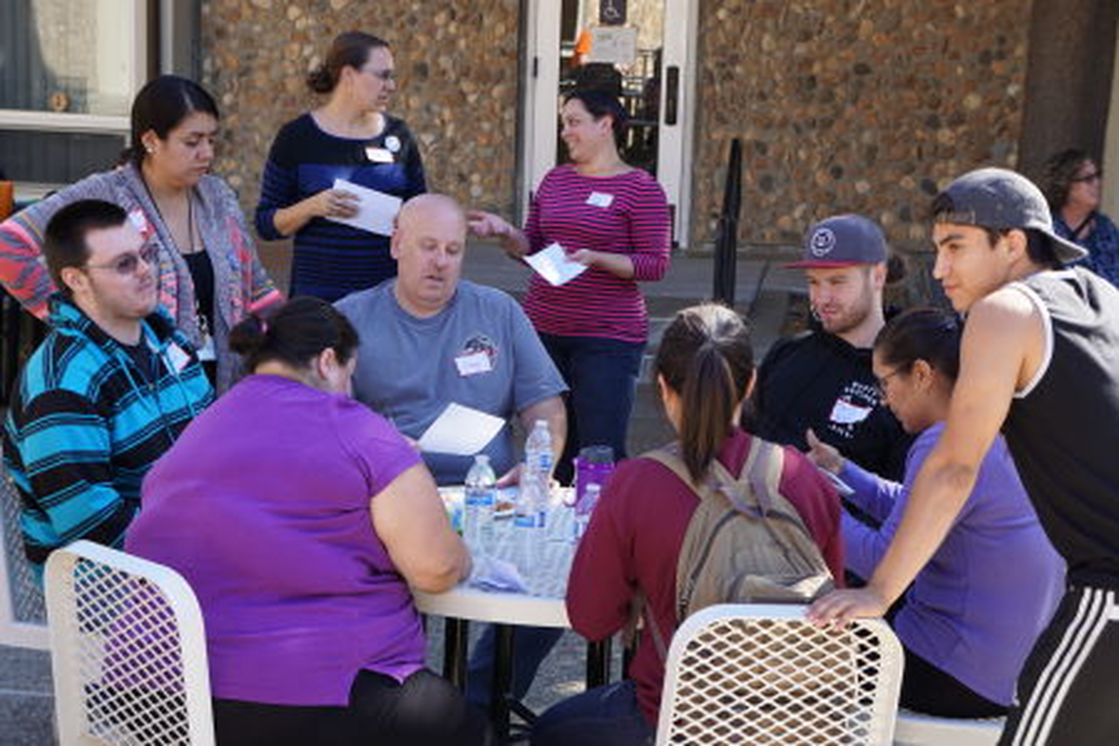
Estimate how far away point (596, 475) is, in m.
3.422
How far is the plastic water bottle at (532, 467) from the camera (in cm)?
338.9
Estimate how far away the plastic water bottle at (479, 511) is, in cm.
327.9
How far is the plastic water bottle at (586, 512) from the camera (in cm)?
334.4
